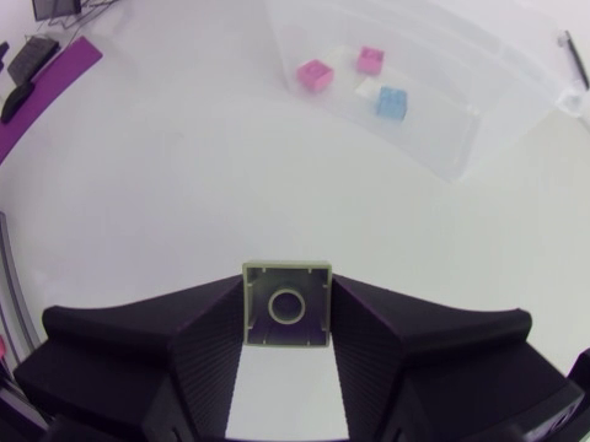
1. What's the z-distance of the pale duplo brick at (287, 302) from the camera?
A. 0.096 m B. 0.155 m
A
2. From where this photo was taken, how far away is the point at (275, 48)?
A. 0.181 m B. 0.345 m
B
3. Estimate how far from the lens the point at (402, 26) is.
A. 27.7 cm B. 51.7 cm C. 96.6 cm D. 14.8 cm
A
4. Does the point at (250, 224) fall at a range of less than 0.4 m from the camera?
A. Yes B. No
A
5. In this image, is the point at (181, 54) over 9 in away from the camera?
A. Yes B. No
A
